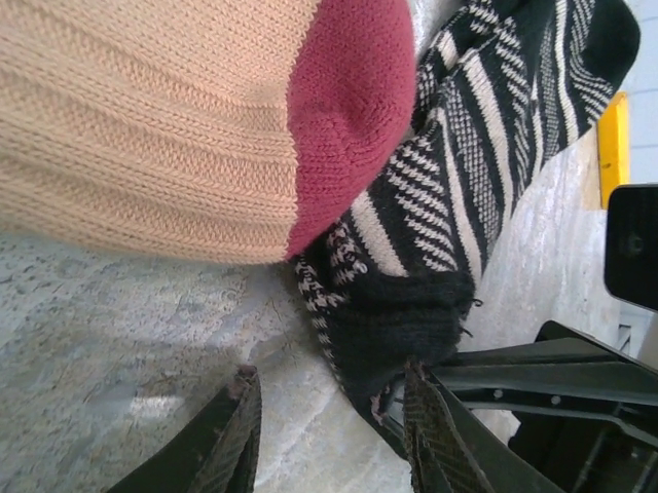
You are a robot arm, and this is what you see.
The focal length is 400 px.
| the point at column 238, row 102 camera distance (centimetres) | 7.5 |
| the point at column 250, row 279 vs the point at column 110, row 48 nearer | point at column 110, row 48 |
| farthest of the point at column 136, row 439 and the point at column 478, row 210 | point at column 478, row 210 |
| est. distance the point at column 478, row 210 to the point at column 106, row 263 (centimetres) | 12.5 |
